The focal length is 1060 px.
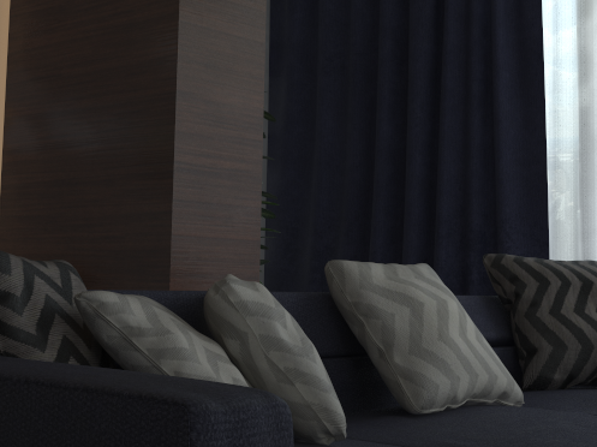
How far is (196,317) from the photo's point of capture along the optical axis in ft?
7.93

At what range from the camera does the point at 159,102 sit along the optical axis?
375 centimetres

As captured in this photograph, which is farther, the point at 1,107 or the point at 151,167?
the point at 1,107

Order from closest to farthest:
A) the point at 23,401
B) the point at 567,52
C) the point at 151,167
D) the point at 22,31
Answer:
the point at 23,401, the point at 151,167, the point at 22,31, the point at 567,52

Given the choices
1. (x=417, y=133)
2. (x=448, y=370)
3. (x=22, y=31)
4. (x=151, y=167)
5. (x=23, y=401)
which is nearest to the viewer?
(x=23, y=401)

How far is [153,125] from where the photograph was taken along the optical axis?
148 inches

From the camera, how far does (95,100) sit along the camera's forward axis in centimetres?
398

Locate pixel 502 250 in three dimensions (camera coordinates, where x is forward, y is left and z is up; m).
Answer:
(4.64, -0.89, -0.12)

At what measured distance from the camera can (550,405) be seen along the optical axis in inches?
118

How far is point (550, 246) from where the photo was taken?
4606 mm

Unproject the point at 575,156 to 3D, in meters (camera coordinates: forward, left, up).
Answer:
(4.59, -1.20, 0.29)

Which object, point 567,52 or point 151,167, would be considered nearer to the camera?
point 151,167

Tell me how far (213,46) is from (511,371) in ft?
5.08

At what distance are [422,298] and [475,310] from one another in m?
0.70

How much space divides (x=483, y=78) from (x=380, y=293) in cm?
233

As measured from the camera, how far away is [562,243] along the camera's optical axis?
180 inches

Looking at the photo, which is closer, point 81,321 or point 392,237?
point 81,321

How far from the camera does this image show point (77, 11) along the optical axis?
4.09m

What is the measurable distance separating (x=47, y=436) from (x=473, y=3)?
12.6 feet

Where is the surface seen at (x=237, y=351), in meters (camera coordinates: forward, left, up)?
(2.10, 0.12, -0.25)

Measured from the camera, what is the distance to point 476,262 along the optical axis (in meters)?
4.75

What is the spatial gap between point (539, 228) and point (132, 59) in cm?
190

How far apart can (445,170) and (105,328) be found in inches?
125
